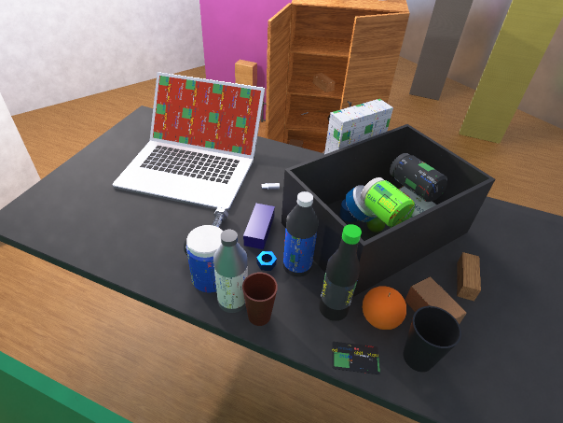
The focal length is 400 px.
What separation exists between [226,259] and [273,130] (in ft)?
4.90

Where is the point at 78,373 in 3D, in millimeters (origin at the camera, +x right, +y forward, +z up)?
(-748, 1459, -598)

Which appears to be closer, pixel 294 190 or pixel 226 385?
pixel 294 190

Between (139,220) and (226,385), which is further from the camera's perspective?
(226,385)

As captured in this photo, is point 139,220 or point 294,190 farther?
point 139,220

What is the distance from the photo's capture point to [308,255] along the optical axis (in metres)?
0.84

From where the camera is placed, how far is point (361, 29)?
5.802ft

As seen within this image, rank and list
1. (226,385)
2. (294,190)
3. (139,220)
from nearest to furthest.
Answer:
(294,190), (139,220), (226,385)

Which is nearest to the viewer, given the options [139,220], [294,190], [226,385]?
[294,190]

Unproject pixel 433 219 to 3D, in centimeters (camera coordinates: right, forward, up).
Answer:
(31.4, 84.3, -1.7)

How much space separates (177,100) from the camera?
1182 millimetres

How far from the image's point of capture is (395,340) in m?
0.79

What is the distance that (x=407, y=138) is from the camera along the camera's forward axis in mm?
1054

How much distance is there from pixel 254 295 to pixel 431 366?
13.59 inches

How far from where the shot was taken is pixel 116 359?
150.5cm

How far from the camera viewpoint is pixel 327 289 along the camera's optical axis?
0.76 m

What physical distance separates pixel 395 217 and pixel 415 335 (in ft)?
0.82

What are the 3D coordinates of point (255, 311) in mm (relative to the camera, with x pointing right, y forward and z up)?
(-49, 751, -186)

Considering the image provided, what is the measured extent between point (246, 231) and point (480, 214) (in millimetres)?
612

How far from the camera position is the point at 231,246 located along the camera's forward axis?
704 millimetres

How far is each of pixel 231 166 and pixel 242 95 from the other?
208 millimetres

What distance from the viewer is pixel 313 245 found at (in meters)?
0.84

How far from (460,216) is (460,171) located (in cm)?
11.4
